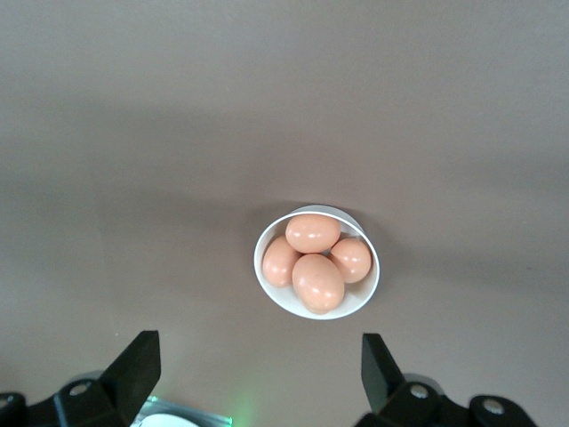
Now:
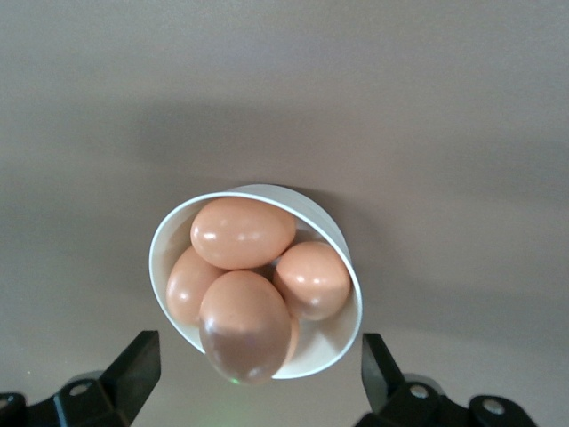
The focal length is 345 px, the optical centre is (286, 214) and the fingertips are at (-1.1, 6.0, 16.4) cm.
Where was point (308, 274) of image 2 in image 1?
[350, 256]
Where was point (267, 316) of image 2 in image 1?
[332, 276]
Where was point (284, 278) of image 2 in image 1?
[337, 258]
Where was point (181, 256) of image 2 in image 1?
[270, 247]
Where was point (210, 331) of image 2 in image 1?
[302, 285]
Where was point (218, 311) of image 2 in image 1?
[306, 274]
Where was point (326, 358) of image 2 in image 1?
[355, 305]
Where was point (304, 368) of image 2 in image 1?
[341, 312]
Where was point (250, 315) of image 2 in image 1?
[324, 276]
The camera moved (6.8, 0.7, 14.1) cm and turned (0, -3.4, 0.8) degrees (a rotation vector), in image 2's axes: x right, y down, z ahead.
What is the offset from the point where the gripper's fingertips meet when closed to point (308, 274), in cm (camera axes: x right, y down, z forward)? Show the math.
In image 1: (350, 256)
Lens distortion: small
With the camera's turn undone = (350, 256) rotated by (0, 3.4, -0.8) degrees = (372, 255)
Parallax in x = 372 - 308 = 64 px
Pixels from centre = 372 - 286 = 86 px
Depth = (focal length * move right - pixels from centre * move ahead) / parallax = (345 * 6.8 - 86 * 14.1) / 64 = (2346 - 1212.6) / 64 = 1133.4 / 64 = 17.7 cm
Right of the camera = (x - centre x) * depth / focal length = (308 - 286) * 17.7 / 345 = 1.1 cm
Down from the camera = (y - centre y) * depth / focal length = (274 - 214) * 17.7 / 345 = 3.1 cm
From the fingertips = (right, down, depth) - fingertips = (1.1, 3.1, 17.7) - (-1.1, 6.0, 16.4) = (2.2, -2.9, 1.3) cm
Between the fingers? no
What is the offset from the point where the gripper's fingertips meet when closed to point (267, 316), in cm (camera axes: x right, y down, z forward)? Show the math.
In image 1: (332, 276)
Lens distortion: small
With the camera's turn undone = (332, 276) rotated by (0, 3.4, -0.8) degrees = (354, 276)
Parallax in x = 354 - 267 = 87 px
Pixels from centre = 354 - 286 = 68 px
Depth = (focal length * move right - pixels from centre * move ahead) / parallax = (345 * 6.8 - 68 * 14.1) / 87 = (2346 - 958.8) / 87 = 1387.2 / 87 = 15.9 cm
Right of the camera = (x - centre x) * depth / focal length = (267 - 286) * 15.9 / 345 = -0.9 cm
Down from the camera = (y - centre y) * depth / focal length = (316 - 214) * 15.9 / 345 = 4.7 cm
From the fingertips = (right, down, depth) - fingertips = (-0.9, 4.7, 15.9) - (-1.1, 6.0, 16.4) = (0.2, -1.3, -0.5) cm
Between the fingers? maybe
